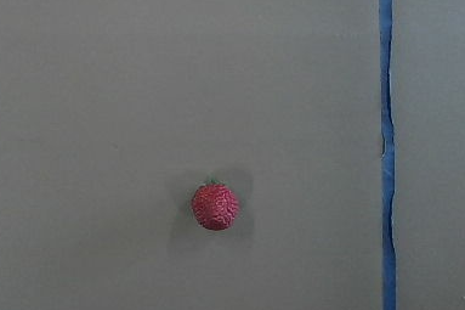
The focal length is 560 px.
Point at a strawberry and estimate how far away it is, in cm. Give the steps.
Position in the image: (214, 203)
Edge pixels: (197, 189), (231, 223)
Apparent size = sqrt((231 - 197)^2 + (223 - 189)^2) = 48 px
Real size: about 3.0 cm
Distance from the camera = focal length * real size / apparent size = 560 * 3.0 / 48 = 35.0 cm
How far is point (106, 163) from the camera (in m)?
0.385
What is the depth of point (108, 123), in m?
0.386
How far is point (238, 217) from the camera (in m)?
0.394
